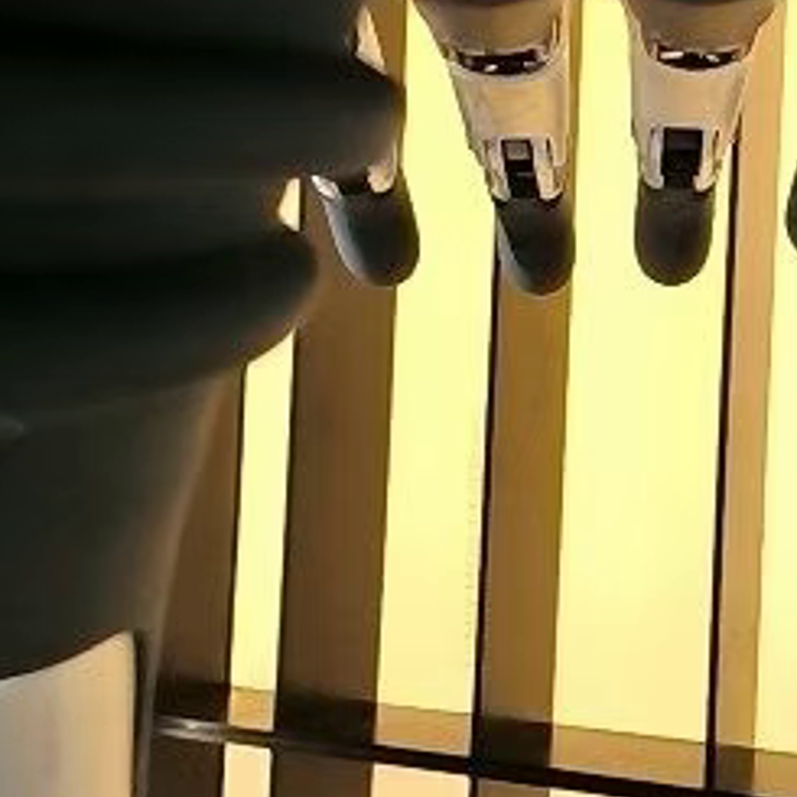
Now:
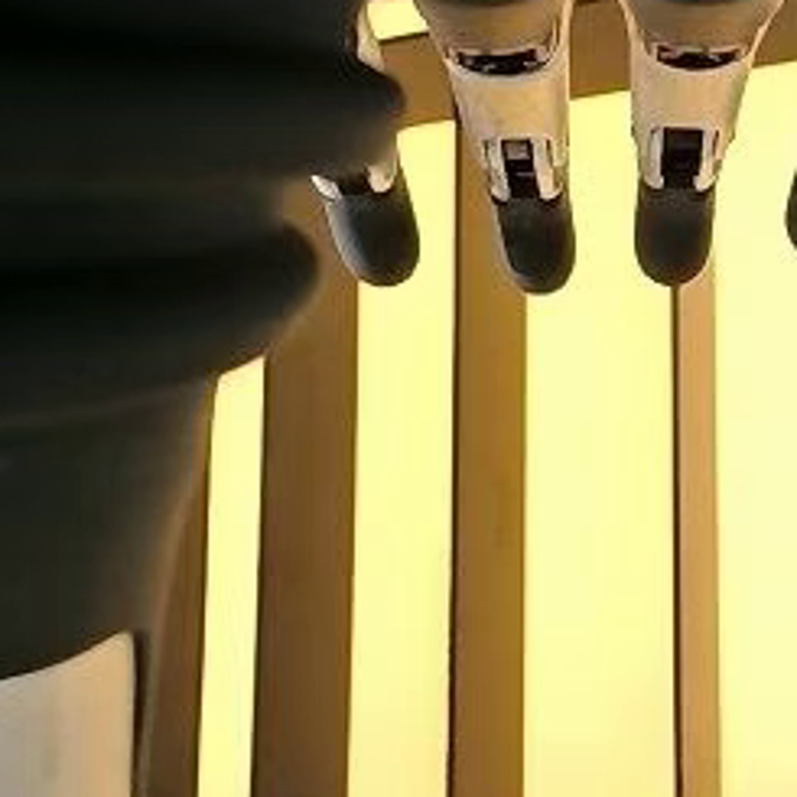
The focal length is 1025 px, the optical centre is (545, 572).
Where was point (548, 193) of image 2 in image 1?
on the gripper
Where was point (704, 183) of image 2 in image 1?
on the gripper
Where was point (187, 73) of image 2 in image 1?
on the gripper
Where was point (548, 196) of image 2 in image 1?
on the gripper
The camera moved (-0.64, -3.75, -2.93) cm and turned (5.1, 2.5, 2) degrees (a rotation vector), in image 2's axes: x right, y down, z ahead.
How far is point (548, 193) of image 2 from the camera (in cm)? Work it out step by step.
Match in image 1: it moves with the camera, so can't triangulate
Depth ≈ 16.6 cm
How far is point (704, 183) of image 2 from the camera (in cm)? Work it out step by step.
Match in image 1: it moves with the camera, so can't triangulate
Depth ≈ 16.3 cm
